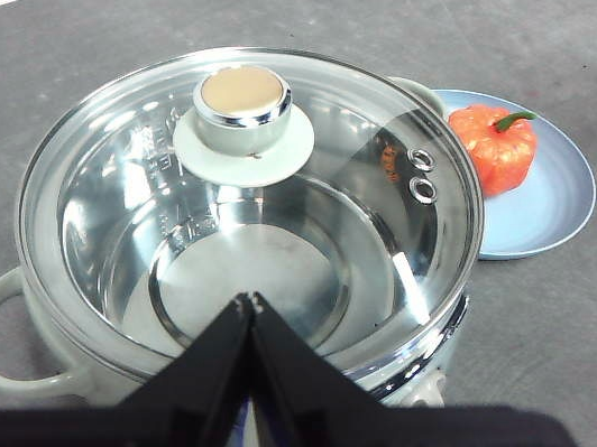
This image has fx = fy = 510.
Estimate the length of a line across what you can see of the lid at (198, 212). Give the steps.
Actual span ≈ 23.3 cm
Edges: (18, 213), (480, 211)
Span in the image = √((480 − 18)² + (213 − 211)²) = 462 px
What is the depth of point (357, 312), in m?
0.331
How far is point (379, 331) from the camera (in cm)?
21.3
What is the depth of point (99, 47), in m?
0.610
